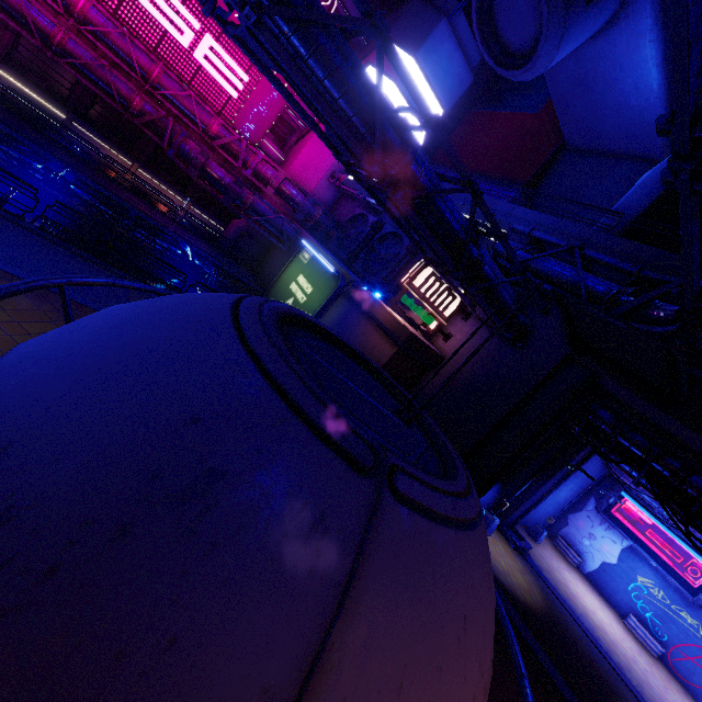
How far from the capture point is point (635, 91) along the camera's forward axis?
64.8ft

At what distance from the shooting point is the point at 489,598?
3670 millimetres

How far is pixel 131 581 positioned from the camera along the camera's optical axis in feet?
6.73

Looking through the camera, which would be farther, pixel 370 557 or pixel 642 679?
pixel 642 679

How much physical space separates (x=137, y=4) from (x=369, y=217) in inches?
887

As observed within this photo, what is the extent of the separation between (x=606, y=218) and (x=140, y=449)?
21.9 m

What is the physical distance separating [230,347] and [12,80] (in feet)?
124

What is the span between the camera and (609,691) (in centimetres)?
1459

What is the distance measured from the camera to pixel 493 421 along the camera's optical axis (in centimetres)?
1592

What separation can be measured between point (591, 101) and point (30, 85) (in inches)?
1559

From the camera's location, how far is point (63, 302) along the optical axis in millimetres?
4375

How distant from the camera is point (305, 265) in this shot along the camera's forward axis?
25.8 m

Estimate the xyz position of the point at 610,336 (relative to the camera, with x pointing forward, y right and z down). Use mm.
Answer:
(11961, 8840, -505)

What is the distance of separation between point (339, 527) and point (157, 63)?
119 ft

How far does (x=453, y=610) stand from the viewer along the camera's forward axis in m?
2.96

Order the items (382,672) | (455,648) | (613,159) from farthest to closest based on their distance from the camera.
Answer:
(613,159), (455,648), (382,672)

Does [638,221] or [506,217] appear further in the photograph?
[506,217]

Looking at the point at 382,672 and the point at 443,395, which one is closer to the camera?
the point at 382,672

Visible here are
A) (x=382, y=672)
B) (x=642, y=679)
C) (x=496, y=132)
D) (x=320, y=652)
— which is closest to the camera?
(x=320, y=652)

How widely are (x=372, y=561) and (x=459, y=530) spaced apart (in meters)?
1.19

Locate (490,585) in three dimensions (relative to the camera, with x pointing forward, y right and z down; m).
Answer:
(3.84, 1.53, 2.56)

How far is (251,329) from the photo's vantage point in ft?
11.8

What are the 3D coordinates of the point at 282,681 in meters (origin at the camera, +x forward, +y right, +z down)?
(2.10, -0.41, 1.97)
